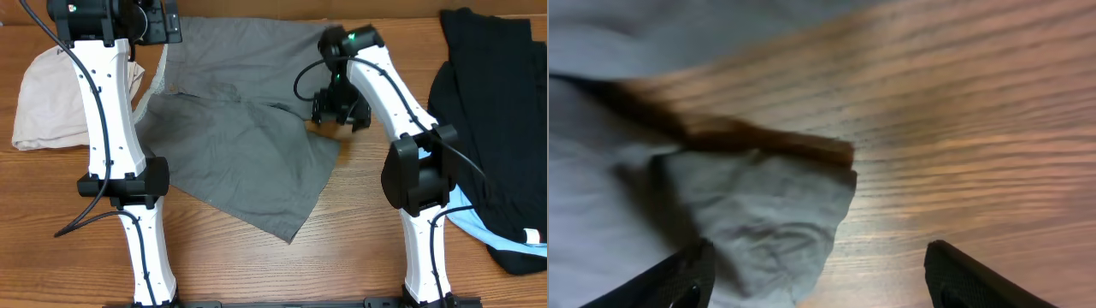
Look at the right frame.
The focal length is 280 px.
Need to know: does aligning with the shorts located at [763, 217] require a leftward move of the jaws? Yes
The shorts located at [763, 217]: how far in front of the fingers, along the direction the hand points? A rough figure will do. 0.06m in the pointing direction.
